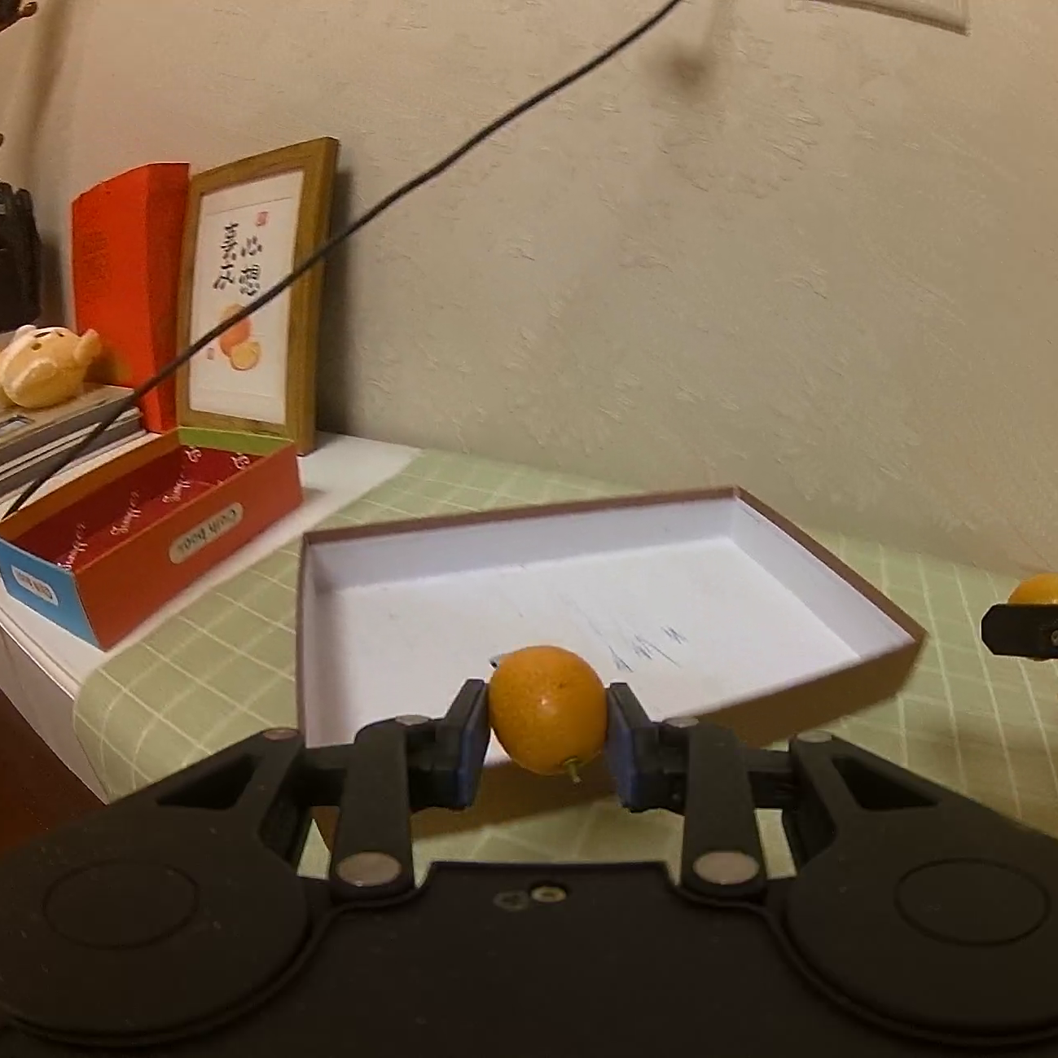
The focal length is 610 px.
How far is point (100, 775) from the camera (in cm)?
28.9
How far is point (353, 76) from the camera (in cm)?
48.5
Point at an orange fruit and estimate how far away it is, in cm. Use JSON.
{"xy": [544, 695], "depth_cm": 14.1}
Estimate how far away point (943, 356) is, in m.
0.42
